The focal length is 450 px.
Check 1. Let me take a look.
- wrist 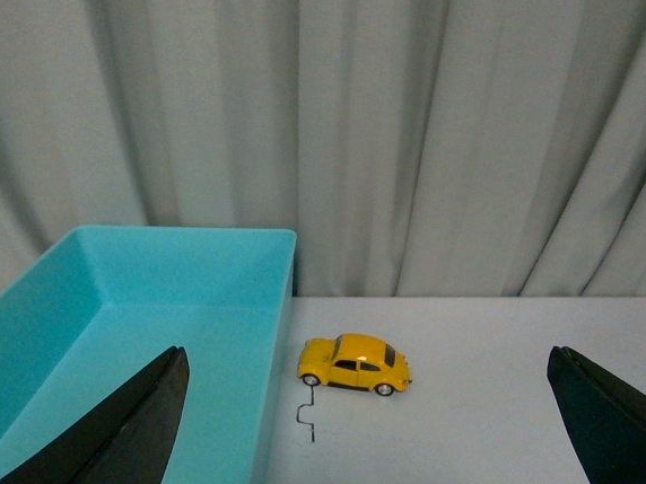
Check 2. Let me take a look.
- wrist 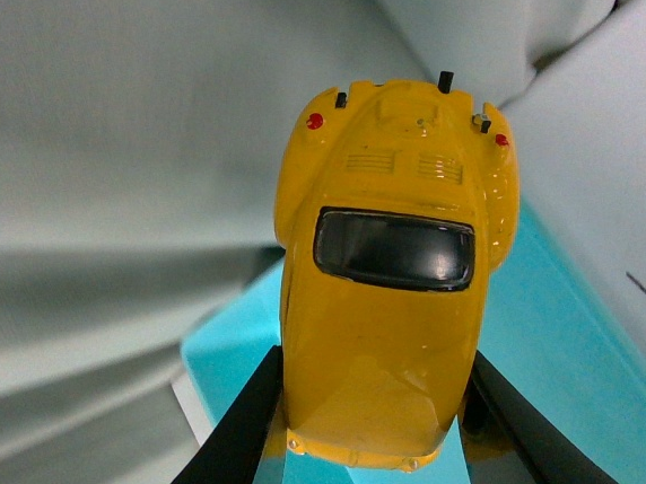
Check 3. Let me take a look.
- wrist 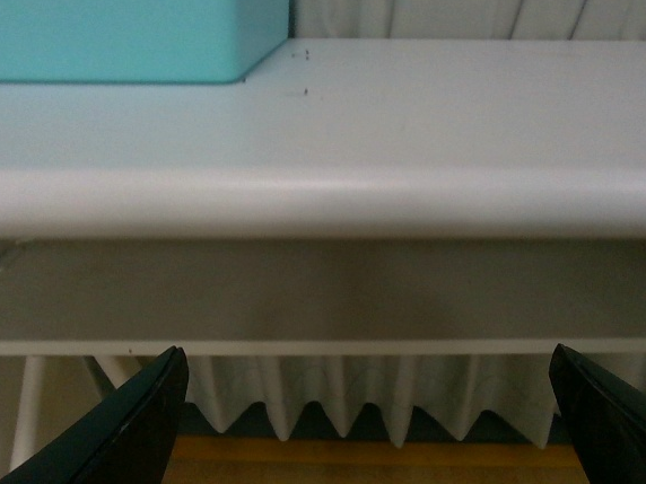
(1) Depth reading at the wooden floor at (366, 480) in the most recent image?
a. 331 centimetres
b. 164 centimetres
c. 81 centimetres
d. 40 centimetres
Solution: c. 81 centimetres
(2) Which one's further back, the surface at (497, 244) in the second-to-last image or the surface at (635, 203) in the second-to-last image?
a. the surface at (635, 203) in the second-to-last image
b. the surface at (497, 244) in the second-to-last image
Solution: a. the surface at (635, 203) in the second-to-last image
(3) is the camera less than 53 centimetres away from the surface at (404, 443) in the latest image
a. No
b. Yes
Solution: a. No
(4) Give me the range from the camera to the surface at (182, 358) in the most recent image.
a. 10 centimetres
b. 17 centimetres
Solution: a. 10 centimetres
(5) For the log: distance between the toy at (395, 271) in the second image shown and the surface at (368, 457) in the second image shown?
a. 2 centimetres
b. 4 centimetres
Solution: b. 4 centimetres
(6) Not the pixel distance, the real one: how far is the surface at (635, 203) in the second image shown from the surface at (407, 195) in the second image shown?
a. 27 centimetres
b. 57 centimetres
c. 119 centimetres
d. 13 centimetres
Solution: a. 27 centimetres
